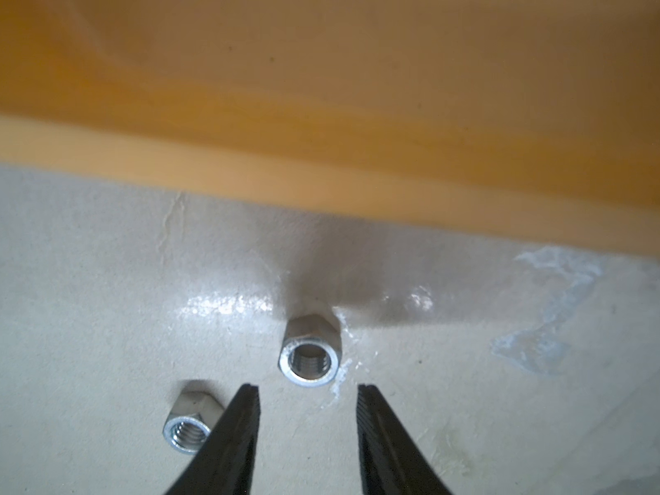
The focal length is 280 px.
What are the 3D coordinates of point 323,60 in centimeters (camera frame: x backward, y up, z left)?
(-8.5, 5.4, 0.2)

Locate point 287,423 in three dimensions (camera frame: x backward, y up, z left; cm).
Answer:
(-14.0, -8.3, 2.2)

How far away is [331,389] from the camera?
133 millimetres

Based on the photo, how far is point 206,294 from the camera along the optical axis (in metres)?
0.12

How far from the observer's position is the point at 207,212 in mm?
104

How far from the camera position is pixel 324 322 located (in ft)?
0.39

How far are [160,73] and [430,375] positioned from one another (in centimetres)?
15.2

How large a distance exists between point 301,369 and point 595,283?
0.12 meters

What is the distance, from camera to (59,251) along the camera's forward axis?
10.8 centimetres

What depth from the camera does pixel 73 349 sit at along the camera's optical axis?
0.406 ft

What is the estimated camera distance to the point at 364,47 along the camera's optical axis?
8.4 centimetres

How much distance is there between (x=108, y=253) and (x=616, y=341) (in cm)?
21.4

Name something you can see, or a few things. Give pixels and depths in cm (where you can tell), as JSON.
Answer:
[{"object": "storage box", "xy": [302, 128]}, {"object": "nut", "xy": [309, 357], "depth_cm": 12.1}, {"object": "desk", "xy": [45, 300], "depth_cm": 11.5}]

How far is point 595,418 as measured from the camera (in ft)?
0.46

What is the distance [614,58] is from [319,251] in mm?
104

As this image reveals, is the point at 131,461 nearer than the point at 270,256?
No

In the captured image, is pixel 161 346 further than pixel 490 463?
No

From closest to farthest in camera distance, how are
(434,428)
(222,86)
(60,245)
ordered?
(222,86), (60,245), (434,428)
